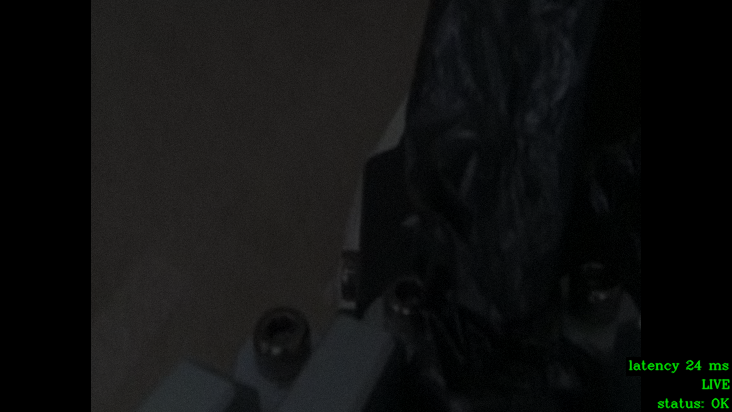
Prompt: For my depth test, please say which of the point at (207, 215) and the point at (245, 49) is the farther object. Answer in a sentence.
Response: Between the point at (207, 215) and the point at (245, 49), the object deeper in the scene is the point at (245, 49).

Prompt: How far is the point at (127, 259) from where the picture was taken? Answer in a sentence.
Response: The point at (127, 259) sits 532 mm from the camera.

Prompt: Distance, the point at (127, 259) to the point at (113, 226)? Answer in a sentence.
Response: The actual distance between the point at (127, 259) and the point at (113, 226) is close to 31 mm.

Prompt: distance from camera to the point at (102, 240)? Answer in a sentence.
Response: The depth of the point at (102, 240) is 540 mm.

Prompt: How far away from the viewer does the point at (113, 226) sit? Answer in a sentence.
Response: From the viewpoint of this photo, the point at (113, 226) is 546 mm away.

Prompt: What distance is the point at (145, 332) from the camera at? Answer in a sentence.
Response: The distance between the camera and the point at (145, 332) comes out to 503 mm.

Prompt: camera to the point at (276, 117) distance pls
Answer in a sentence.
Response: From the viewpoint of this photo, the point at (276, 117) is 595 mm away.

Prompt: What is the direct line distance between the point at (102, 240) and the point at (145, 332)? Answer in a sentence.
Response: Going straight from the point at (102, 240) to the point at (145, 332) covers 82 mm.

